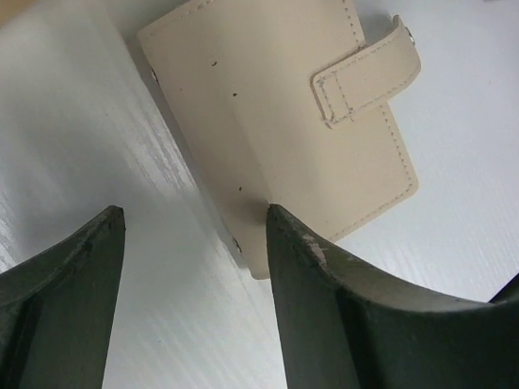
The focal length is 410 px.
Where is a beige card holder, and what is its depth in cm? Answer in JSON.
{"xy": [277, 83], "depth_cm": 14.2}
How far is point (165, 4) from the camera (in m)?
0.154
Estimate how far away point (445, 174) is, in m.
0.202
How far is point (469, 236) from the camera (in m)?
0.209
